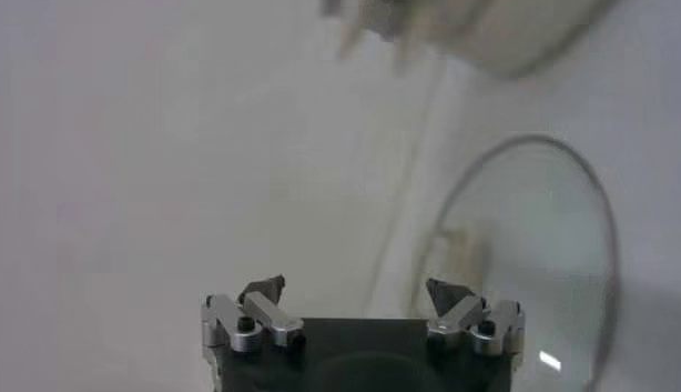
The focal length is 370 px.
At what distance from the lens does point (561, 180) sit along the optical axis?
273 mm

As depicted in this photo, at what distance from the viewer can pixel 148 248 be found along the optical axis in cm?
63.1

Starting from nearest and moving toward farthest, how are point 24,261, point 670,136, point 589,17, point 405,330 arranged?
1. point 405,330
2. point 670,136
3. point 589,17
4. point 24,261

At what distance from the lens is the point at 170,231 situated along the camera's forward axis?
63.5 cm

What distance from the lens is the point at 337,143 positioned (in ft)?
2.183

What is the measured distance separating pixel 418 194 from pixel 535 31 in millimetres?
295

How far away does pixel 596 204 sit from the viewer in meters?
0.238

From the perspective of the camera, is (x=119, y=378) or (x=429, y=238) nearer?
(x=429, y=238)

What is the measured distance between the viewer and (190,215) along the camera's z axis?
2.095ft

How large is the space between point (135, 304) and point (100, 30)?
0.473m

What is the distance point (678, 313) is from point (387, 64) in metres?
0.586

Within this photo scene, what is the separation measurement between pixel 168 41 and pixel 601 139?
25.79 inches

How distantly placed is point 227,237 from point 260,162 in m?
0.143

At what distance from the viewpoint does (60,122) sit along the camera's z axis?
0.611 meters

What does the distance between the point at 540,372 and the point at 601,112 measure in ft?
0.602

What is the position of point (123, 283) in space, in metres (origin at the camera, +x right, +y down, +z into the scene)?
(-0.374, 0.151, 0.627)

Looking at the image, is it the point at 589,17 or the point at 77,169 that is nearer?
the point at 589,17

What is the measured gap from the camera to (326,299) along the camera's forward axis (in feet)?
2.191

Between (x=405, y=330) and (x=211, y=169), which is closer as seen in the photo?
(x=405, y=330)

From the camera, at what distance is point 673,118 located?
8.05 inches

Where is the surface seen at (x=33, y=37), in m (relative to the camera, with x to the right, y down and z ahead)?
(-0.511, -0.264, 0.605)

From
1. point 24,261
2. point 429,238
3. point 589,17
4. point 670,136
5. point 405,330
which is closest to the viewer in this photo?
point 405,330

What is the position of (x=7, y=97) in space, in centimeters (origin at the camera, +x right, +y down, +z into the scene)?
(-55.1, -16.3, 60.1)
